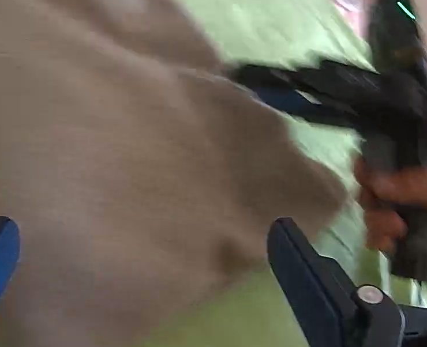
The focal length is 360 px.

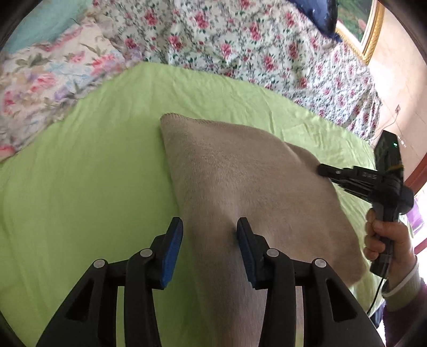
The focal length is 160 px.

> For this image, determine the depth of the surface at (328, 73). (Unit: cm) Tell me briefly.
About 44.7 cm from the camera.
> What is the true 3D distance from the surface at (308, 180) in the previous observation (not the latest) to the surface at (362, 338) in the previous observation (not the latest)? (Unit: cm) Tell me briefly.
They're about 19.3 cm apart.
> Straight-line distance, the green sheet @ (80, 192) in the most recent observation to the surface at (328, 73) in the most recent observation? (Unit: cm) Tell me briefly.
Estimated: 84.5 cm.
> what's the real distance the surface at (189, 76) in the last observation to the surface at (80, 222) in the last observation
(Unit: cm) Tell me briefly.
Straight line: 42.3 cm.
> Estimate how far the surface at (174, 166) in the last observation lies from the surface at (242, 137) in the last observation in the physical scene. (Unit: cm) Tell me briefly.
10.6 cm
